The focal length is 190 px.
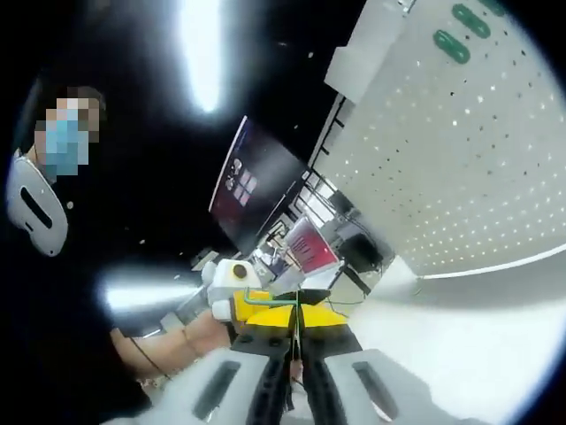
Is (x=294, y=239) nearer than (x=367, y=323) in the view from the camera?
No

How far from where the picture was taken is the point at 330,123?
12.680 ft

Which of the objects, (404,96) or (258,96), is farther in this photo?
(258,96)

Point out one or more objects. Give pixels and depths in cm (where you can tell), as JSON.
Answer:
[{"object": "plate", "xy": [460, 159]}, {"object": "dark monitor", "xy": [256, 186], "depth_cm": 72.4}, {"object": "thin green hook", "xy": [265, 302]}]

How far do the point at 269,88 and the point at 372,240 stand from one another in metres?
2.62

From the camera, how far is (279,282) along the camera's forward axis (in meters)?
4.45

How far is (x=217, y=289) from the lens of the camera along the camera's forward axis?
226 millimetres

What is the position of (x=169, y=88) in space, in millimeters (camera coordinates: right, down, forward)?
(-1277, -1322, 1235)

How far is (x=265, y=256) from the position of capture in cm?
547.3

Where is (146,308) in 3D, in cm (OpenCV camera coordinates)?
(-413.5, 253.2, 352.4)

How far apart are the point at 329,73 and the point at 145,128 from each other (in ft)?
8.99

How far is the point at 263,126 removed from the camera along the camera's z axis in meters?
0.62

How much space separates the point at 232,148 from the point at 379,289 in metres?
0.77

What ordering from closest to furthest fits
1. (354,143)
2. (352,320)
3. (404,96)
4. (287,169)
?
1. (404,96)
2. (354,143)
3. (352,320)
4. (287,169)

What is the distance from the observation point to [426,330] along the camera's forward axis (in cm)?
23.4

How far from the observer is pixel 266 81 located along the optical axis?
2015 millimetres

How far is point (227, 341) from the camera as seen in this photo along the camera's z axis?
210 mm

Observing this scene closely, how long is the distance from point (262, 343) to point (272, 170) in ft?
2.08
